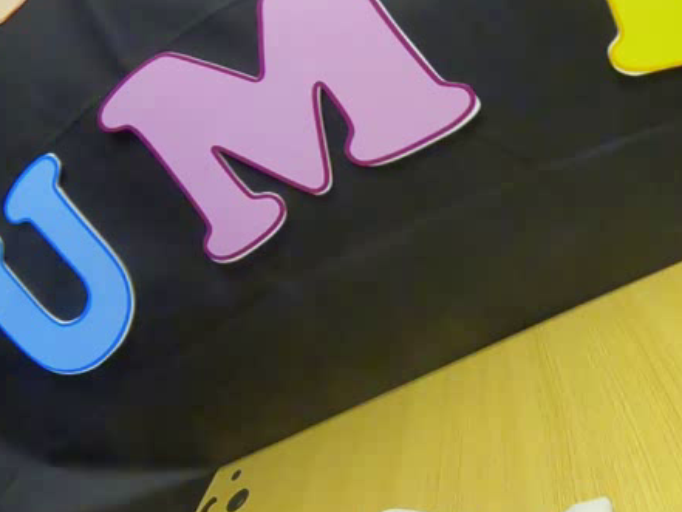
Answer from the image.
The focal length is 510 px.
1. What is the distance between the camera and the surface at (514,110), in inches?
about 21.3 in
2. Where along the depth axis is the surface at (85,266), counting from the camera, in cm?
about 65.3 cm
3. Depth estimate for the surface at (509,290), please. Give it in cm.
about 65.8 cm
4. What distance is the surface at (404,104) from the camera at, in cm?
about 54.6 cm
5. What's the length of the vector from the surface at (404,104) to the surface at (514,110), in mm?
about 126 mm
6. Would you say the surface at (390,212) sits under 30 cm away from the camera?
no
